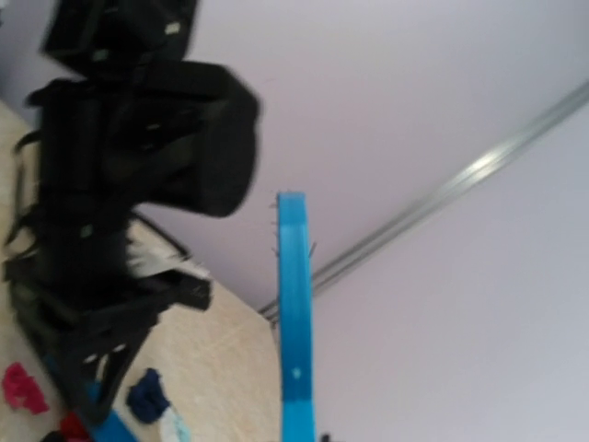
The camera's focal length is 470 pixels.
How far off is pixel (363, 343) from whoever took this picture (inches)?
32.9 inches, roughly.
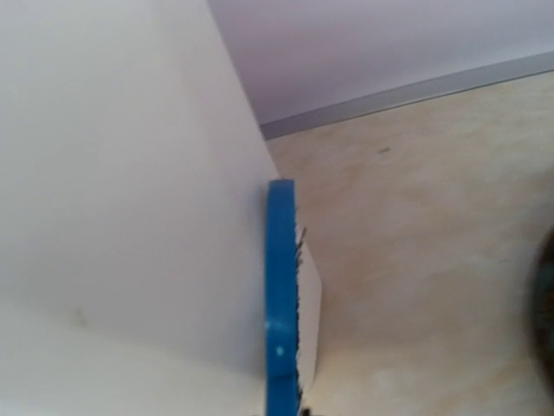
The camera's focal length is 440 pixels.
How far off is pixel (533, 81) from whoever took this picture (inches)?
11.8 inches, roughly.
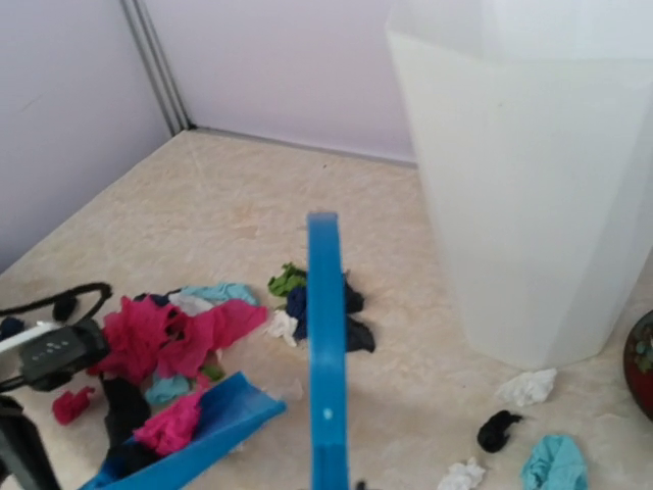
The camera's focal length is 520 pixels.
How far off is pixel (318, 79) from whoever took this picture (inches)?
28.7 inches, roughly.
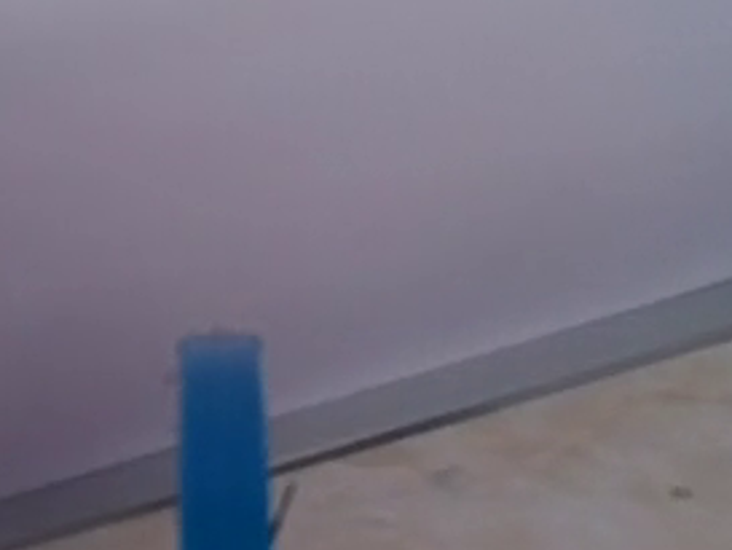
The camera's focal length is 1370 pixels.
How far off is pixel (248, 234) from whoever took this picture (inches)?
17.1 inches, roughly.
